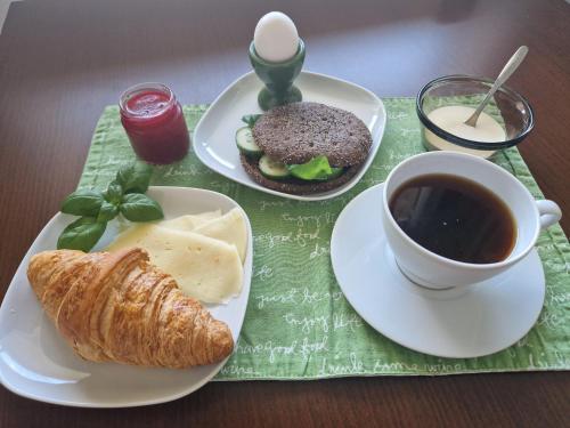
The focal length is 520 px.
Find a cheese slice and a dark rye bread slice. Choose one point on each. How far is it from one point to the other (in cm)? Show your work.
Cheese slice: at (188, 259), depth ~ 38.6 cm
Dark rye bread slice: at (312, 135), depth ~ 44.7 cm
Offset in the image plane ~ 14.0 cm
Depth offset = 44.7 - 38.6 = 6.1 cm
Distance = sqrt(offset in the image plane**2 + depth offset**2) = sqrt(14.0**2 + 6.1**2) = 15.3 cm
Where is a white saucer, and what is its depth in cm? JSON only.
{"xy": [426, 307], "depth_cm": 35.4}
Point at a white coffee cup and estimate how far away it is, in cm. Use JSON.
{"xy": [485, 177], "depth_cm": 36.2}
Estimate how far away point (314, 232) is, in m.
0.42
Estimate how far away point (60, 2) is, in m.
0.66
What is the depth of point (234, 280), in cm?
37.0
